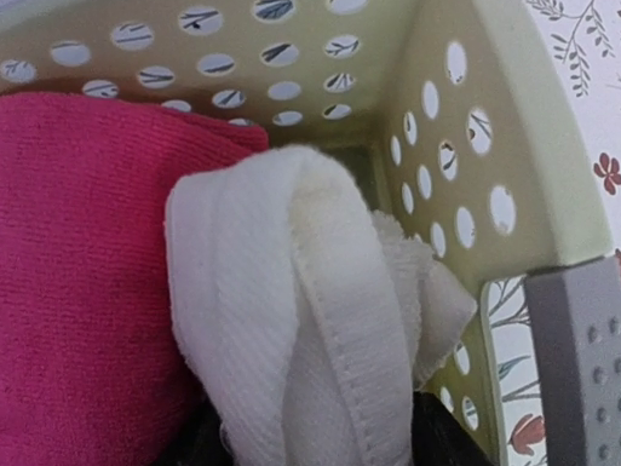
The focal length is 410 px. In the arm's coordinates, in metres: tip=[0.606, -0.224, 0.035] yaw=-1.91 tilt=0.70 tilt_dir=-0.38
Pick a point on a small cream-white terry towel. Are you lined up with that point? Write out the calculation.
Small cream-white terry towel: pixel (315, 315)
Where the gripper would land if lowered vertically: (322, 412)
Offset right in the picture ≈ -0.002 m
Offset up in the picture ≈ 0.025 m
Picture right, in the arm's axes = (cos(yaw), sin(yaw)) = (cos(-1.91), sin(-1.91)) = (-0.333, -0.943)
Picture up, in the arm's axes = (-sin(yaw), cos(yaw)) = (0.943, -0.333)
Move = offset right × picture right + offset up × picture up = -0.002 × (-0.333, -0.943) + 0.025 × (0.943, -0.333) = (0.024, -0.006) m
New position = tip + move = (0.606, -0.224) + (0.024, -0.006) = (0.630, -0.230) m
Length of the move = √(0.024² + (-0.006)²) = 0.025 m
Lined up (within 0.02 m)? 0.025 ≥ 0.02, so no
